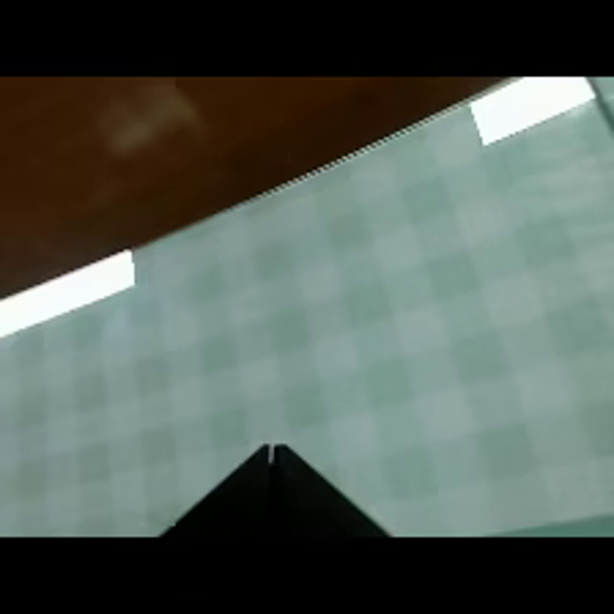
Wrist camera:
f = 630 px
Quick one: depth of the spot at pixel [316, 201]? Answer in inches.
24.9 in
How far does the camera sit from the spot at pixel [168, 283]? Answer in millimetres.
680 mm
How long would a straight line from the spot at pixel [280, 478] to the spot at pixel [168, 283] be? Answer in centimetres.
53.3 cm
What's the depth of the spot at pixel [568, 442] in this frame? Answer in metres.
0.483 m
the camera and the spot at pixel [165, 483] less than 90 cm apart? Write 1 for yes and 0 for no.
1
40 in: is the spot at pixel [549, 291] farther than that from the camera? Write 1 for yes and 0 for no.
0
